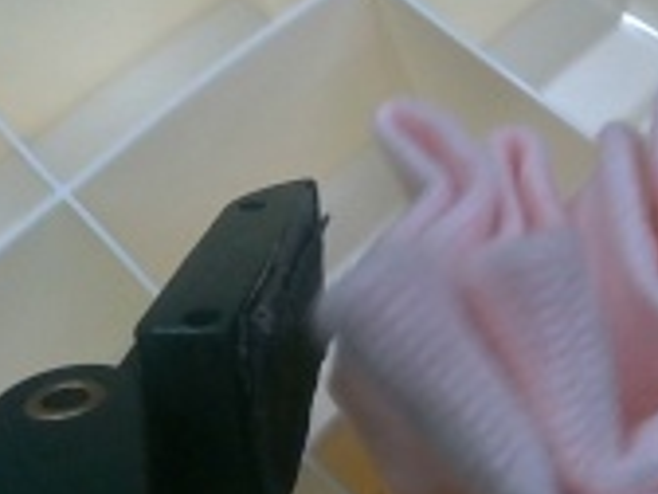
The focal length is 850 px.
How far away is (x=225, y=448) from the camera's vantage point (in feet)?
0.263

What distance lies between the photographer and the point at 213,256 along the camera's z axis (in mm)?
90

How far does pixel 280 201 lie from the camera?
0.334 feet

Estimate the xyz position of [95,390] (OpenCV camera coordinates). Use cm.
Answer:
(-2.0, 1.2, 7.7)

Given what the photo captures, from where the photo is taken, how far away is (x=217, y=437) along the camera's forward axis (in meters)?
0.080

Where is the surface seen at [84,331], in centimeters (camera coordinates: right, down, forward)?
(-4.2, 1.5, 15.9)

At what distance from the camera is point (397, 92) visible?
6.72 inches

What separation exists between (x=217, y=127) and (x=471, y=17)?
2.68 inches

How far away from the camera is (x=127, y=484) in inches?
2.56

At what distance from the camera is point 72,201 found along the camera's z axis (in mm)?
137

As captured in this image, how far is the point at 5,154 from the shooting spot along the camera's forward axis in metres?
0.198

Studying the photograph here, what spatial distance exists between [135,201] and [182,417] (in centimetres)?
7.4

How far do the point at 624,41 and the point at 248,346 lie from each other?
14.7 centimetres

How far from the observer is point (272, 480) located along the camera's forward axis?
8.4 centimetres

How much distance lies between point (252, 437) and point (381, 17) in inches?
3.83

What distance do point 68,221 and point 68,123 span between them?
0.068 m

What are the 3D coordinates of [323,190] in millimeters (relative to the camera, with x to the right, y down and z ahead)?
(-1, -12, 183)
